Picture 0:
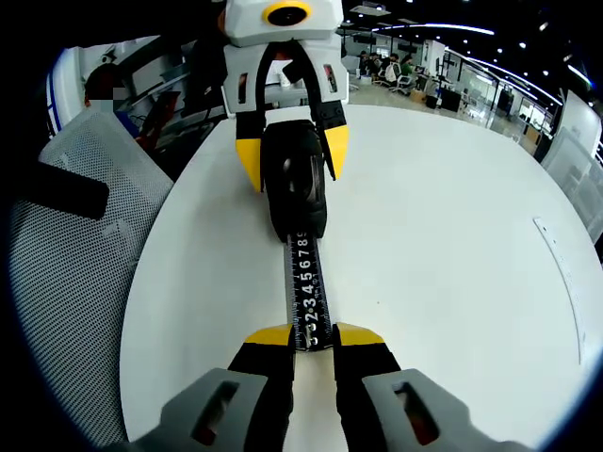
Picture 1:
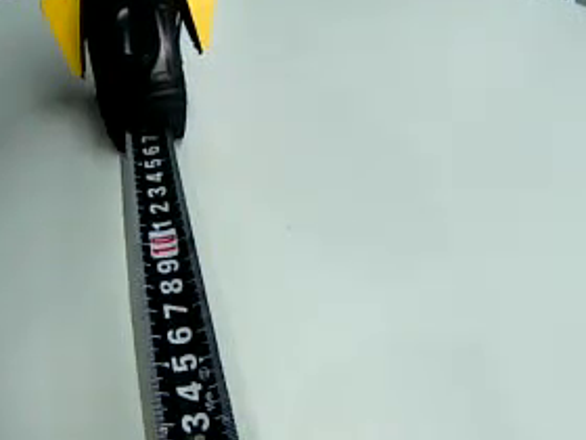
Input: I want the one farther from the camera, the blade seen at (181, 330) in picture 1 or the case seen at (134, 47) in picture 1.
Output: The case.
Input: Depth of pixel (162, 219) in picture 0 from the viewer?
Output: 8.0 inches.
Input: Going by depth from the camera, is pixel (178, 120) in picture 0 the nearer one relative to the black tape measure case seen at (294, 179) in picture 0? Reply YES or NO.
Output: NO.
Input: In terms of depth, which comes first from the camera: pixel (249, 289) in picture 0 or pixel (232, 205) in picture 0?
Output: Pixel (249, 289) in picture 0.
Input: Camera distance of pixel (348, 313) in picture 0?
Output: 5.2 inches.
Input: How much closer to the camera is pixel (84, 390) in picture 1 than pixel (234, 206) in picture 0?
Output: 3.0 inches.
